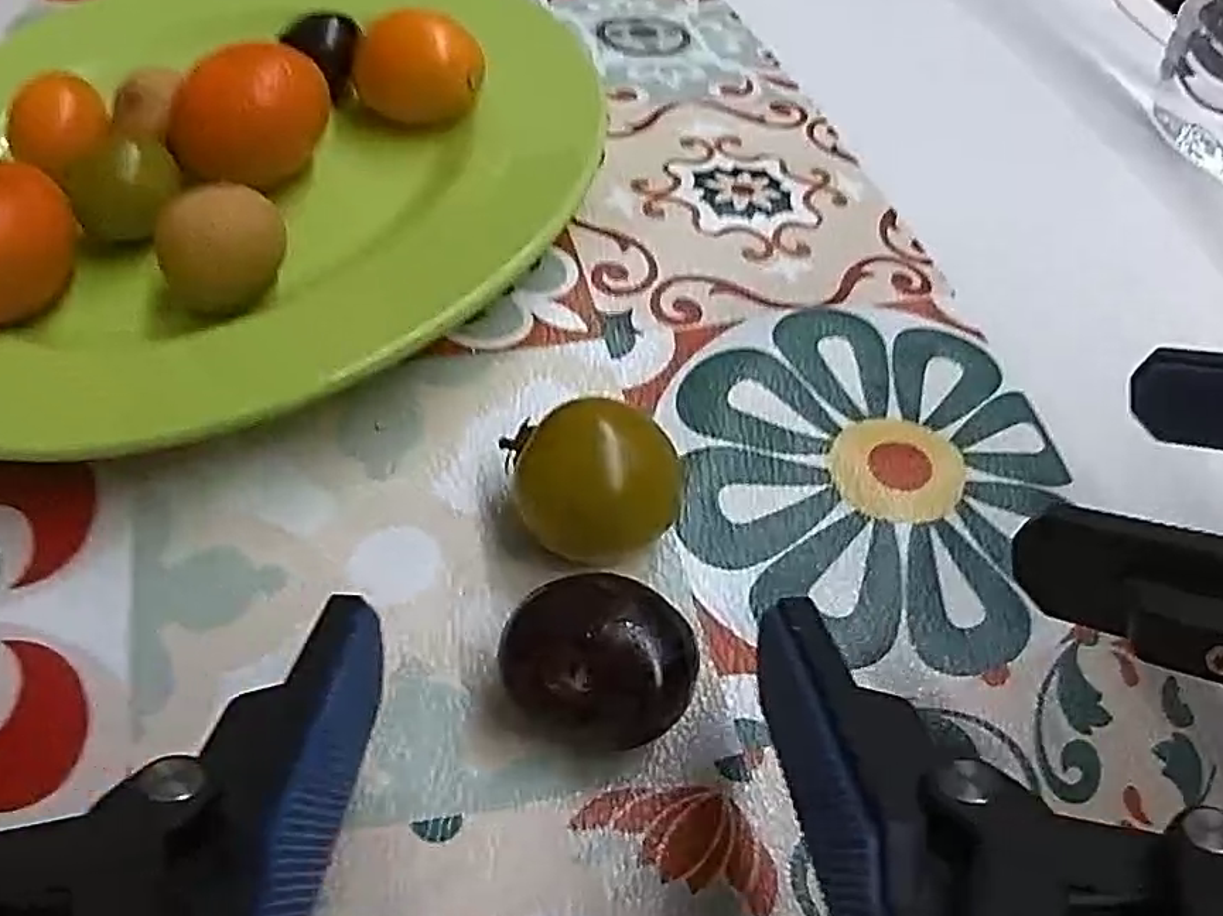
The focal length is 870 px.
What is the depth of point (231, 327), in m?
0.162
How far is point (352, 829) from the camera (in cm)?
11.6
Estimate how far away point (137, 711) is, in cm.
12.4
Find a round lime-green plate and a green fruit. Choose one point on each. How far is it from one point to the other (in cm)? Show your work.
Round lime-green plate: pixel (409, 226), depth ≈ 18.6 cm
Green fruit: pixel (597, 470), depth ≈ 13.7 cm
Offset across the image ≈ 6.2 cm
Depth offset = 18.6 - 13.7 = 4.9 cm
Distance = √(offset across the image² + depth offset²) = √(6.2² + 4.9²) = 7.9 cm
